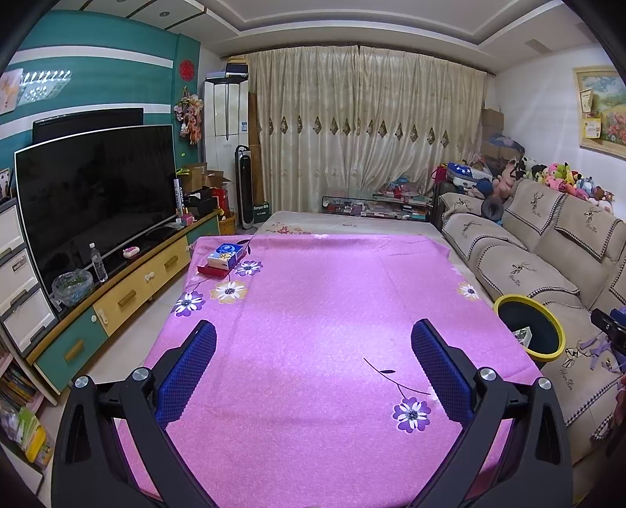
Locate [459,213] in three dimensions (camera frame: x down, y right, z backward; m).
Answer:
(-0.400, 1.346, -1.847)

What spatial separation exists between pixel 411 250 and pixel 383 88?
105.10 inches

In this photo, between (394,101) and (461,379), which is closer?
(461,379)

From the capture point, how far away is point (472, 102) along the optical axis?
6.568 ft

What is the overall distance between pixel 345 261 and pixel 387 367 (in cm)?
28.5

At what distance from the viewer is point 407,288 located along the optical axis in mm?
437

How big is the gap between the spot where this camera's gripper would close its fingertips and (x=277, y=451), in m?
0.169

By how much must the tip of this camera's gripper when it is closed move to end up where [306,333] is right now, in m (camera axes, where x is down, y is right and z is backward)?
(0.075, -0.006, -0.207)

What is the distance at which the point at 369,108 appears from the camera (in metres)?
2.399

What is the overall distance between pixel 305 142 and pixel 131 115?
201.0 cm

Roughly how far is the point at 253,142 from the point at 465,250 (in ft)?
8.373

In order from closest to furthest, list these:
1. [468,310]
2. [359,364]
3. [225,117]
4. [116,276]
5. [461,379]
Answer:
[461,379] → [359,364] → [468,310] → [116,276] → [225,117]

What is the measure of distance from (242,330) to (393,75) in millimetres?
3088

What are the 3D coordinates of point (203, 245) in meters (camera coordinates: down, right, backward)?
(-0.029, -0.266, -0.557)

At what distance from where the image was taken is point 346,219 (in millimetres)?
2504

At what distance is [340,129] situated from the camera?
2.612m

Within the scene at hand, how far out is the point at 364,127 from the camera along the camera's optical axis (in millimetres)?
2542

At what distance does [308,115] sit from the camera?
254.9 cm

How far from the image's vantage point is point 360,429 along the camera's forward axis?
8.01 inches

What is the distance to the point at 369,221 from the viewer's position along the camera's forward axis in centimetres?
243.5

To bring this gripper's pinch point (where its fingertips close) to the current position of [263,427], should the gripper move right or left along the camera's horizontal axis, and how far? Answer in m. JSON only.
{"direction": "left", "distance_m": 0.049}

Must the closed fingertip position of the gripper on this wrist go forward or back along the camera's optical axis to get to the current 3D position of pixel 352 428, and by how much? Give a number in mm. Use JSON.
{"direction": "forward", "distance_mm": 75}

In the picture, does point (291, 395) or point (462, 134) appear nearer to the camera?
point (291, 395)

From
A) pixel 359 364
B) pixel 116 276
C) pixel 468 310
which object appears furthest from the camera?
pixel 116 276

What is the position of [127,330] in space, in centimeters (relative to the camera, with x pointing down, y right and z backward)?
(46.9, -117.3, -116.1)

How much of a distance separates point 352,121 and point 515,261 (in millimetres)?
2348

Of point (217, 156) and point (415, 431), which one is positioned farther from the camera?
point (217, 156)
